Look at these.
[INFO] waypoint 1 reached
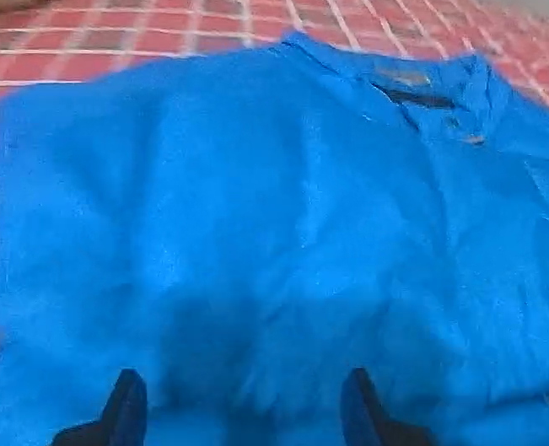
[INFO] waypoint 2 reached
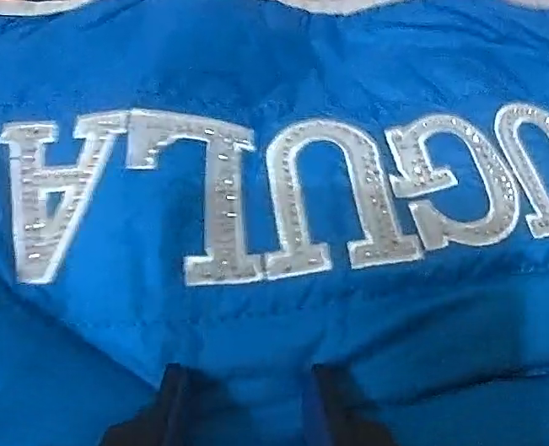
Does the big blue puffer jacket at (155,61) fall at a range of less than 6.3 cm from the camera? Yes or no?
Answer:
No
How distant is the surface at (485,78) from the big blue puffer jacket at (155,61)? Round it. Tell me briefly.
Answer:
~11 cm
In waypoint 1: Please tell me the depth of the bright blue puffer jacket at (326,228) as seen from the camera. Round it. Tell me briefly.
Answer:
21 cm.
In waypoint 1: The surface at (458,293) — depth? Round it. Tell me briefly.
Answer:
Roughly 20 cm from the viewpoint.
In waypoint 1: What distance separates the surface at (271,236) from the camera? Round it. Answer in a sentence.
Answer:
The depth is 20 cm.
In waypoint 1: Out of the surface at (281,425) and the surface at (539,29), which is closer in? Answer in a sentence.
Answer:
I'd say the surface at (281,425).
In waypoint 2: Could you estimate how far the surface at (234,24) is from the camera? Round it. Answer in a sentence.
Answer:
It's roughly 17 cm from the lens.
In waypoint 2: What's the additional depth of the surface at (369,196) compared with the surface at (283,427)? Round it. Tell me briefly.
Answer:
3 cm, approximately.
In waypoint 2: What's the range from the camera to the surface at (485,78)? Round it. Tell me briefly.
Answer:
Around 17 cm.
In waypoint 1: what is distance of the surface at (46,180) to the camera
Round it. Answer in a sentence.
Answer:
The depth is 19 cm.
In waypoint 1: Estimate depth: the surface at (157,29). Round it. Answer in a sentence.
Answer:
That's 42 cm.
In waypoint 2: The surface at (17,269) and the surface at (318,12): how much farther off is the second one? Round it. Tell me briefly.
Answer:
By about 9 cm.
